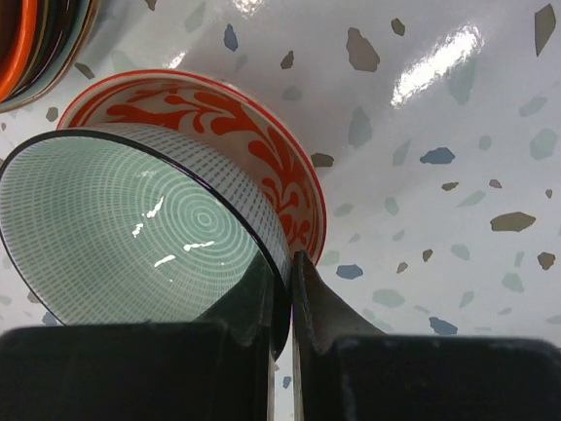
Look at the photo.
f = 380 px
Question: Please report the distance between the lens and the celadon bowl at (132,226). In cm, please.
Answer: 17.1 centimeters

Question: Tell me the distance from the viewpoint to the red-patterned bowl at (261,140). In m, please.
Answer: 0.160 meters

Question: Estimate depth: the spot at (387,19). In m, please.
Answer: 0.159 meters

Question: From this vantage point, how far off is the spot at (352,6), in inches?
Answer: 6.2 inches

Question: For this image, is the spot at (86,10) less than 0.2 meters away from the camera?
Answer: Yes

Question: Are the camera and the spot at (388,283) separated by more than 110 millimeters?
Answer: Yes

